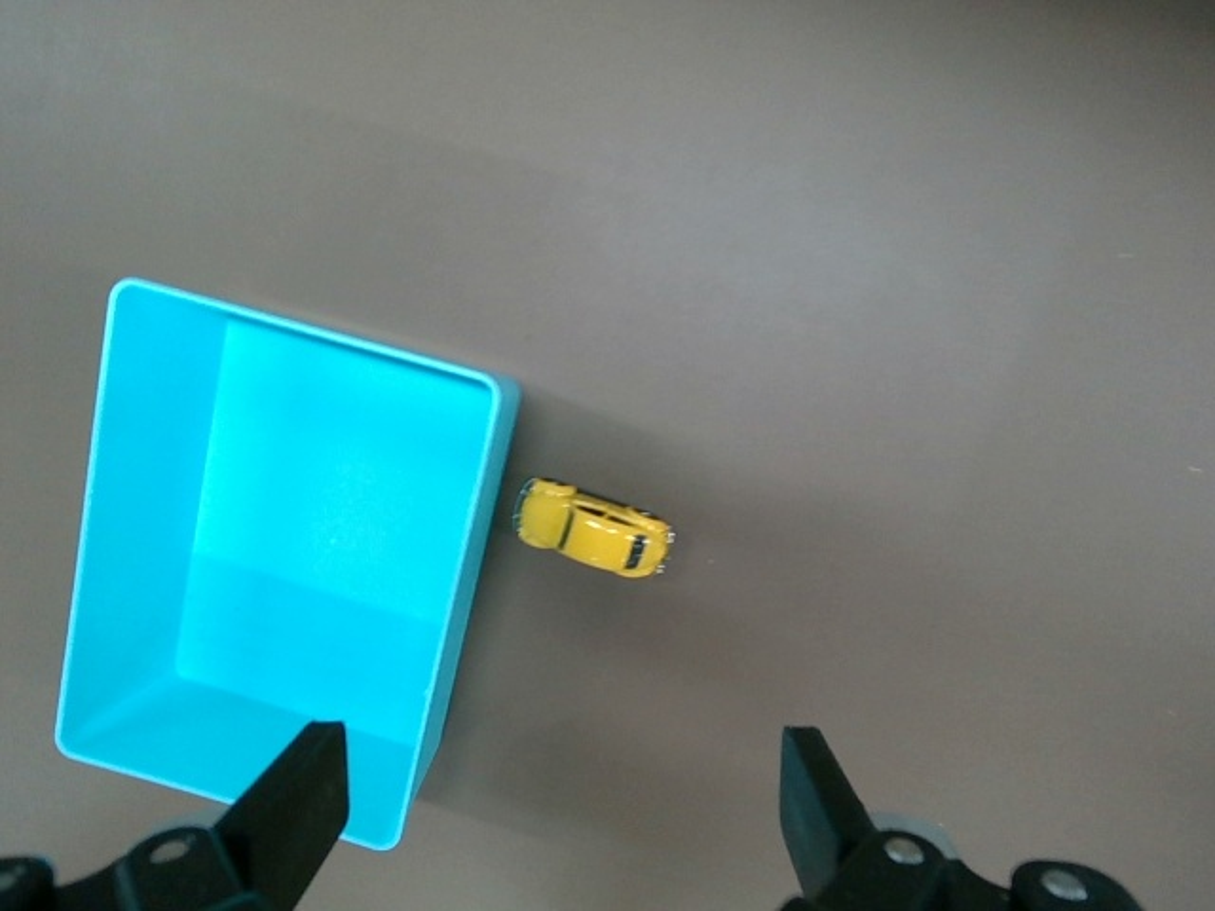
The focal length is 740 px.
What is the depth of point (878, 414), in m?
0.503
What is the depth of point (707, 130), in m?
0.482
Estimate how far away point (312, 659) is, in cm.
57.1
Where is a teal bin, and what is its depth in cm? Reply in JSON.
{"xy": [293, 488], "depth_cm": 54.9}
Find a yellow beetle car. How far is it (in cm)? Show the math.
Location: (600, 532)
Edges: (516, 503), (667, 555)
Apparent span = √((667 - 516)² + (555 - 503)²) = 160 px
True span ≈ 11.1 cm
Distance from the camera = focal length · true span / apparent span = 740 · 11.1 / 160 = 51.3 cm
